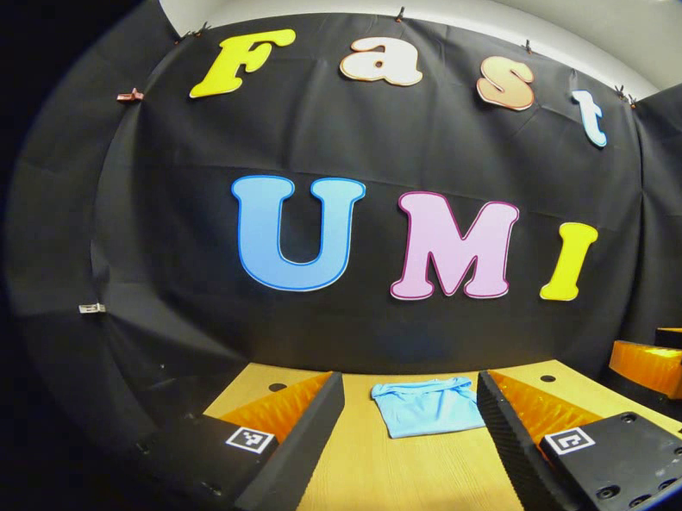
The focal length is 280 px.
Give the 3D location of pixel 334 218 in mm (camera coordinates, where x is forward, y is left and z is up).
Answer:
(670, 17, 100)

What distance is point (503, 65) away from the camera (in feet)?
1.948

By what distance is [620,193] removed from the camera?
22.42 inches

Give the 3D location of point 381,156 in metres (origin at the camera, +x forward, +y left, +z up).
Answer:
(0.662, -0.091, 0.284)

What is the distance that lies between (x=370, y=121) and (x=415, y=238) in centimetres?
37.1

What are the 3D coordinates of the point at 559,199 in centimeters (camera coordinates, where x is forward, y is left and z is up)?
(62.3, -63.3, 19.6)

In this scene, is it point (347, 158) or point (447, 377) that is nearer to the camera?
point (347, 158)

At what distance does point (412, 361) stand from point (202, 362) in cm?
65.9

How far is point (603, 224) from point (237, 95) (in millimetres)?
1243

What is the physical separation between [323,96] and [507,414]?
0.798 m

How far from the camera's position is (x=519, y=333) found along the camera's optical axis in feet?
2.310

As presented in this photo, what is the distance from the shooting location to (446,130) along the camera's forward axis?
2.121 feet

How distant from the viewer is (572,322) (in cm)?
67.5

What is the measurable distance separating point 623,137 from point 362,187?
3.390 ft

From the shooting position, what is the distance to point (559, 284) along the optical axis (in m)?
0.660

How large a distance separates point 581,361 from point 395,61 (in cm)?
136.2

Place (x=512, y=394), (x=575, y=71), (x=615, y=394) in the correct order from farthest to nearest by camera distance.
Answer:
(x=575, y=71), (x=615, y=394), (x=512, y=394)

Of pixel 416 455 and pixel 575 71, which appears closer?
pixel 416 455

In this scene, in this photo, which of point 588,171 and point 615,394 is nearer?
point 615,394

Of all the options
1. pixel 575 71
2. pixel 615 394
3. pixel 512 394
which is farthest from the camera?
pixel 575 71

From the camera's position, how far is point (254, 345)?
788mm

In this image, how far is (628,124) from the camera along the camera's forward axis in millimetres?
518

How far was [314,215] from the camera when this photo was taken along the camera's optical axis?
67.3cm
